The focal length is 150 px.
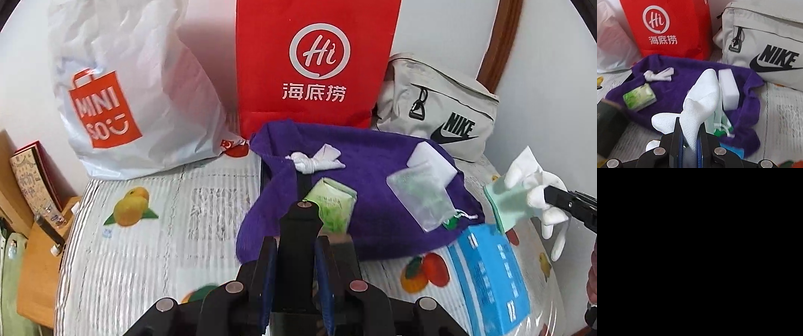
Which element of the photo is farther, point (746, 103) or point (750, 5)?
point (750, 5)

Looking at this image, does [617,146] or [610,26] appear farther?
[610,26]

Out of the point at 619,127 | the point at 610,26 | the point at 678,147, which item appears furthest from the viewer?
the point at 610,26

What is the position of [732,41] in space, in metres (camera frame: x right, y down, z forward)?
(0.083, -0.108, 0.363)

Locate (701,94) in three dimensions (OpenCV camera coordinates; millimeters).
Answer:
(1, 9, 132)

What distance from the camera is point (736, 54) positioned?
363 millimetres

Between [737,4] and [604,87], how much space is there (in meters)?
0.49

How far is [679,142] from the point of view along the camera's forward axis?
0.09 m

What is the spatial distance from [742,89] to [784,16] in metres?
0.20

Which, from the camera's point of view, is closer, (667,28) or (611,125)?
(611,125)

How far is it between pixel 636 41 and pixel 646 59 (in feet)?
0.24

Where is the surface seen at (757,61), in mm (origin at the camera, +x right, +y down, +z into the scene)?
(138, -53, 337)

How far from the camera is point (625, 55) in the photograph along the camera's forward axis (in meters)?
0.46

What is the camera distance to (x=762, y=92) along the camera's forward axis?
1.132 ft

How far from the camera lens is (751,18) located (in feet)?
1.04

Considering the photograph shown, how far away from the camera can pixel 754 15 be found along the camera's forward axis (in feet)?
1.03

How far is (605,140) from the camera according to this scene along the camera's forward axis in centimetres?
25.7

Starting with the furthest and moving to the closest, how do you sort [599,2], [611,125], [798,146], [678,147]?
[599,2] > [611,125] > [798,146] > [678,147]

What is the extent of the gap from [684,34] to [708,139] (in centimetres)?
33.5

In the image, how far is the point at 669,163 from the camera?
0.07 m

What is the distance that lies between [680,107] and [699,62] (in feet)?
0.45

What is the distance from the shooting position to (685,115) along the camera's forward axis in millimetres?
110

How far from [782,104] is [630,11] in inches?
18.64
